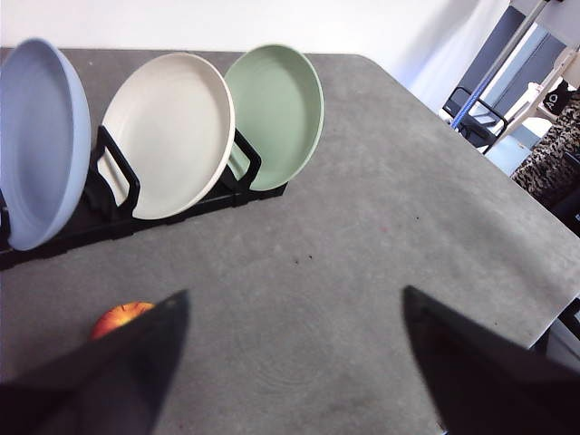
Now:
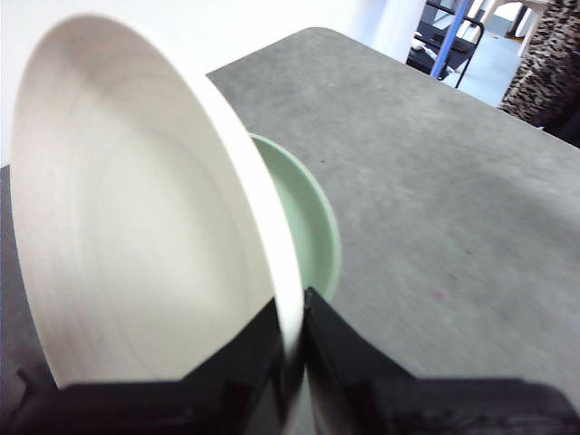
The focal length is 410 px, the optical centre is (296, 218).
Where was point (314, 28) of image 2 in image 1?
[361, 56]
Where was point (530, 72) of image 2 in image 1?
[531, 164]
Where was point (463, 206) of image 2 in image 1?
[426, 193]
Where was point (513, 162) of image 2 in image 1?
[477, 185]
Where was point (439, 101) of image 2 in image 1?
[437, 131]
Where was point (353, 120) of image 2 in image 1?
[367, 117]
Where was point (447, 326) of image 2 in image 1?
[382, 247]
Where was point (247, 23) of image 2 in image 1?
[312, 27]
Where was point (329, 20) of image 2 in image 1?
[375, 56]
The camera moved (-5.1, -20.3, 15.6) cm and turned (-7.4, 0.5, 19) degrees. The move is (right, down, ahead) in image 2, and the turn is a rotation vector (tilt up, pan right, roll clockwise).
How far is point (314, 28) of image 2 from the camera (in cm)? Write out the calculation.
In image 1: (361, 56)
Lens distortion: small
With the camera's turn undone = (361, 56) rotated by (7.4, -0.5, -19) degrees = (293, -21)
Disparity in y = -21 − 28 = -49 px
Pixels from centre = -21 − 218 = -239 px
Depth = (focal length × move down − pixels from centre × move ahead) / disparity = (410 × (-20.3) − (-239) × 15.6) / (-49) = (-8323 − (-3728.4)) / (-49) = -4594.6 / (-49) = 93.8 cm
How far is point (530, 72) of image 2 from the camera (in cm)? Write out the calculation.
In image 1: (531, 164)
Lens distortion: small
With the camera's turn undone = (531, 164) rotated by (7.4, -0.5, -19) degrees = (495, 34)
Disparity in y = 34 − 72 = -38 px
Pixels from centre = 34 − 218 = -184 px
Depth = (focal length × move down − pixels from centre × move ahead) / disparity = (410 × (-20.3) − (-184) × 15.6) / (-38) = (-8323 − (-2870.4)) / (-38) = -5452.6 / (-38) = 143.5 cm
